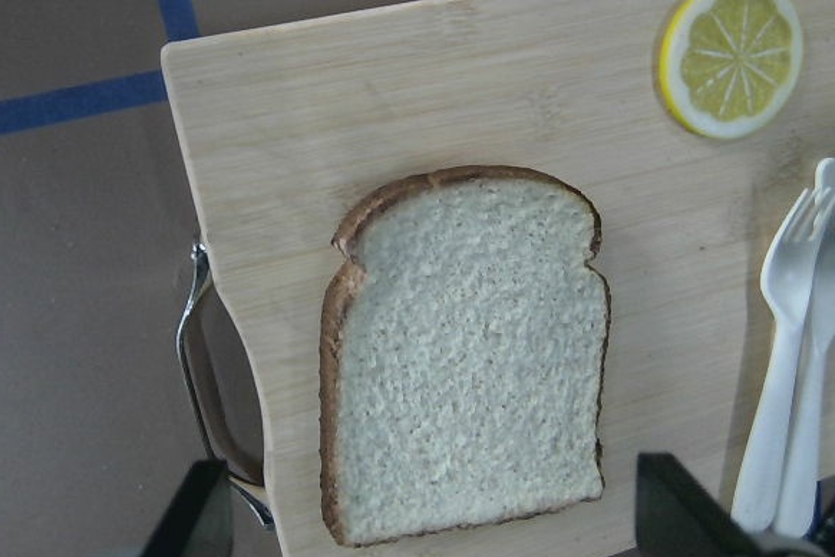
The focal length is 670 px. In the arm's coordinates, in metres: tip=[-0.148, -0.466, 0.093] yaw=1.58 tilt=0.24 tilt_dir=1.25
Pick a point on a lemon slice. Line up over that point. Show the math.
Lemon slice: at (730, 56)
Spot straight below the gripper: (366, 361)
Gap right in the image ≈ 0.138 m
Gap up in the image ≈ 0.101 m
Image right, in the arm's axes = (cos(yaw), sin(yaw)) = (cos(1.58), sin(1.58)) = (-0.009, 1.000)
Image up, in the arm's axes = (-sin(yaw), cos(yaw)) = (-1.000, -0.009)
Move = gap right · image right + gap up · image up = 0.138 · (-0.009, 1.000) + 0.101 · (-1.000, -0.009) = (-0.102, 0.137) m
Goal = tip + move = (-0.148, -0.466) + (-0.102, 0.137) = (-0.250, -0.329) m
Length of the move = √((-0.102)² + 0.137²) = 0.171 m
Lined up before the move (within 0.02 m)? 0.171 ≥ 0.02, so no
